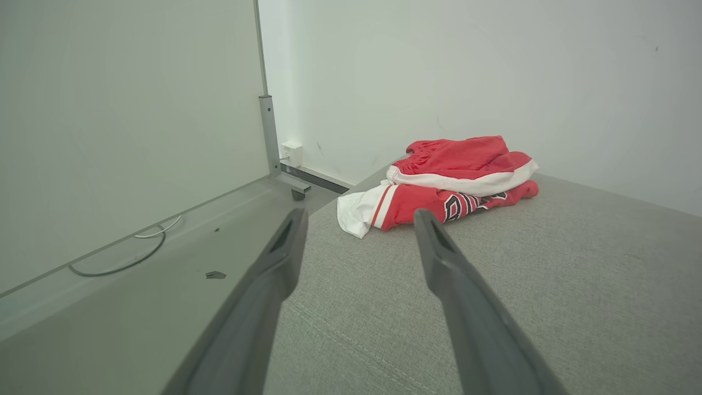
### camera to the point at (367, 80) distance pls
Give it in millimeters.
about 813 millimeters

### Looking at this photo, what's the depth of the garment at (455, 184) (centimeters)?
about 33 centimeters

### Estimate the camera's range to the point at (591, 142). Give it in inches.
about 22 inches

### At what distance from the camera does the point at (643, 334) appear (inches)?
about 8 inches

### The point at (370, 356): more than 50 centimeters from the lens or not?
no

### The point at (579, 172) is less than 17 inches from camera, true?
no

